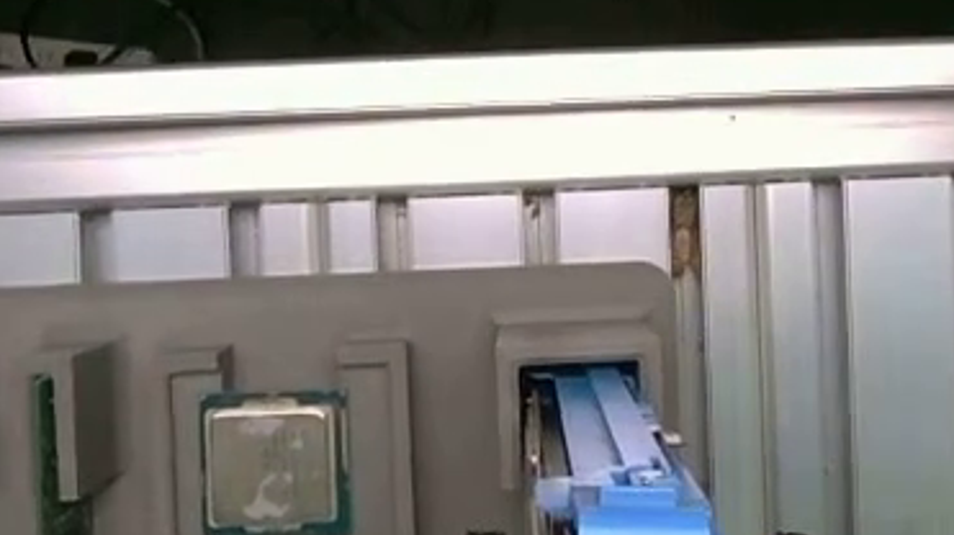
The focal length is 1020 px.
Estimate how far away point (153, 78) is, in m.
0.27
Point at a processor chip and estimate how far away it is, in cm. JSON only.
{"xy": [273, 448], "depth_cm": 25.4}
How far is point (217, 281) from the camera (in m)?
0.27
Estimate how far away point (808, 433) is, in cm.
28.2
